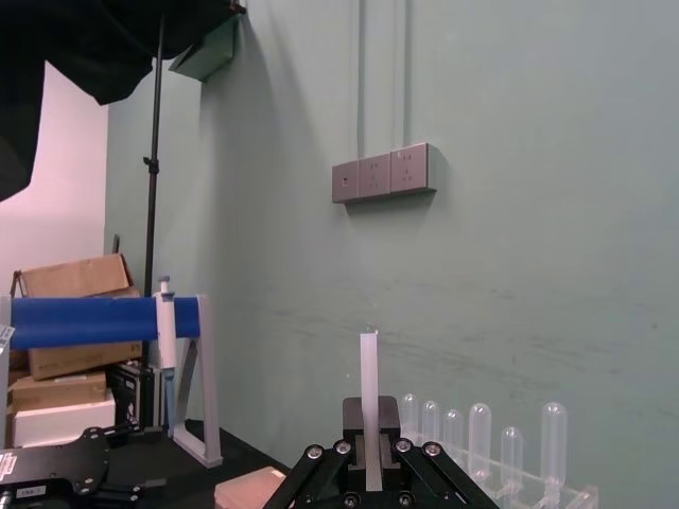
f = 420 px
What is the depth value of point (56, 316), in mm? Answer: about 572 mm
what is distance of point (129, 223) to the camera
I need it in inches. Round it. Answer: about 86 in
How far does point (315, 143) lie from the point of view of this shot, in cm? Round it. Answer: about 108 cm
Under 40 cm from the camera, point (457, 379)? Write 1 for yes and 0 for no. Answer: 0
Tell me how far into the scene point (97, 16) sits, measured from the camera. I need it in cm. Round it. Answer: about 114 cm
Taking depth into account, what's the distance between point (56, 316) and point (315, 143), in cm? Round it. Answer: about 71 cm
